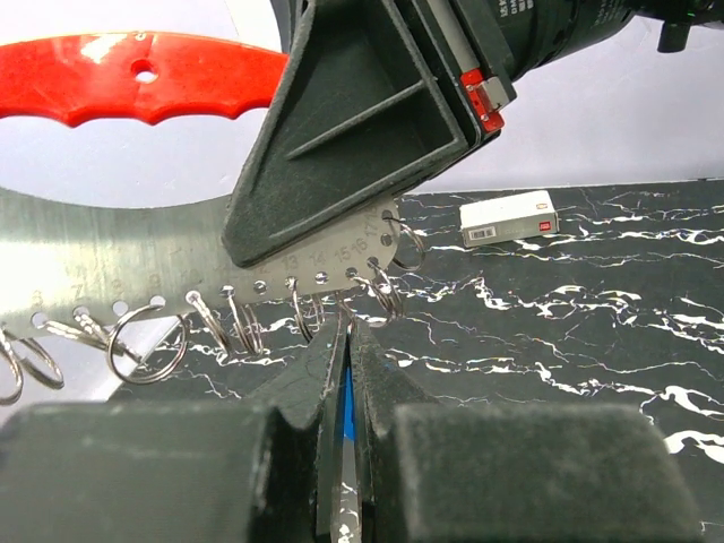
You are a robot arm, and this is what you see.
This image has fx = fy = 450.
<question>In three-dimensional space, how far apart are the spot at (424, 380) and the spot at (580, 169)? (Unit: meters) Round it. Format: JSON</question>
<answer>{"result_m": 0.42}</answer>
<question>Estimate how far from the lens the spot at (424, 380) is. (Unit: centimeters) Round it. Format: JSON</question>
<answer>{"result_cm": 44}</answer>
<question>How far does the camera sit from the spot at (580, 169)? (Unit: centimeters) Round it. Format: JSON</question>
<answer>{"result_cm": 65}</answer>
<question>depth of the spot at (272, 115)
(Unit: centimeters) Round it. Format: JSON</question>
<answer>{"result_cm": 14}</answer>
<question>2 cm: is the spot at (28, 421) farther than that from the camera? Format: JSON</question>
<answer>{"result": true}</answer>
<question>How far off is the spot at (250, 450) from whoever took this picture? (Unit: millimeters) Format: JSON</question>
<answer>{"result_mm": 33}</answer>
